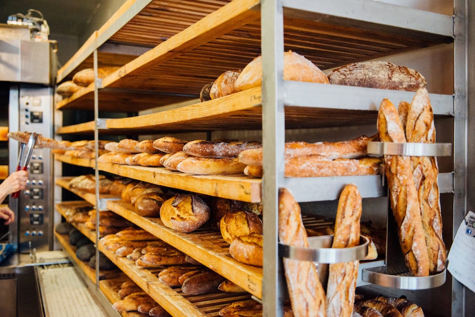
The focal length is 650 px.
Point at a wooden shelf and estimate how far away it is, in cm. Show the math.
Position in the image: (198, 249)
Opposite edges: (108, 201), (260, 281)
Span in pixels = sqrt((260 - 108)**2 + (281 - 201)**2) = 172 px
True span ~ 58.8 cm
Distance = focal length * true span / span in pixels = 650 * 58.8 / 172 = 222.2 cm
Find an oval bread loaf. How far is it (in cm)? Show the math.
Position in the image: (377, 76)
Opposite edges: (329, 73), (425, 79)
Span in pixels = sqrt((425 - 329)**2 + (79 - 73)**2) = 96 px
True span ~ 29.0 cm
Distance = focal length * true span / span in pixels = 650 * 29.0 / 96 = 196.4 cm
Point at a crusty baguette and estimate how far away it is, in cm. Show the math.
Position in the image: (427, 178)
Opposite edges: (417, 91), (437, 272)
Span in pixels = sqrt((437 - 417)**2 + (272 - 91)**2) = 182 px
True span ~ 51.4 cm
Distance = focal length * true span / span in pixels = 650 * 51.4 / 182 = 183.6 cm
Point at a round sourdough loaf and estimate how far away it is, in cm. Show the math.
Position in the image: (290, 71)
Opposite edges: (238, 77), (318, 68)
Span in pixels = sqrt((318 - 238)**2 + (77 - 68)**2) = 81 px
True span ~ 22.7 cm
Distance = focal length * true span / span in pixels = 650 * 22.7 / 81 = 182.2 cm
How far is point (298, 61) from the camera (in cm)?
178.6
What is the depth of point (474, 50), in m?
2.02
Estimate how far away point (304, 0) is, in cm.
174.8
